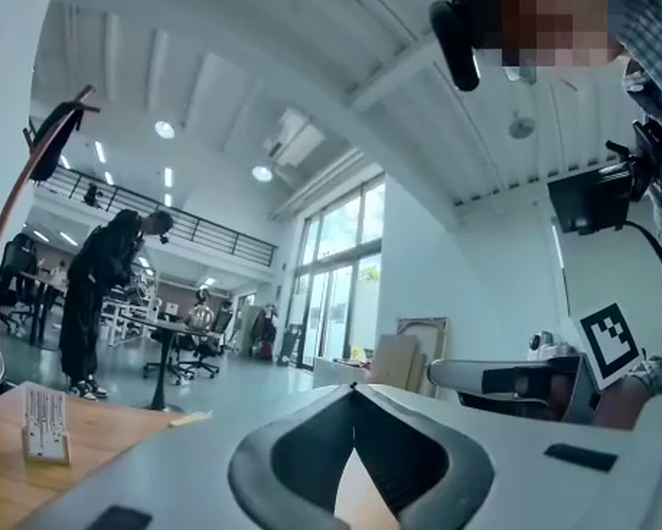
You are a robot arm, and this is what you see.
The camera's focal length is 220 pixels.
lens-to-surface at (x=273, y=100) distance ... 12.0 ft
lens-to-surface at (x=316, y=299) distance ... 15.8 ft
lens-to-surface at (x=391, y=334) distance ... 9.4 ft
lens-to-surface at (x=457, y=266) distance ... 8.0 ft
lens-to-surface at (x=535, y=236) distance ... 5.9 ft
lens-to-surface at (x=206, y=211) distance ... 17.6 ft
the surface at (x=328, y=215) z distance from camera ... 18.2 ft
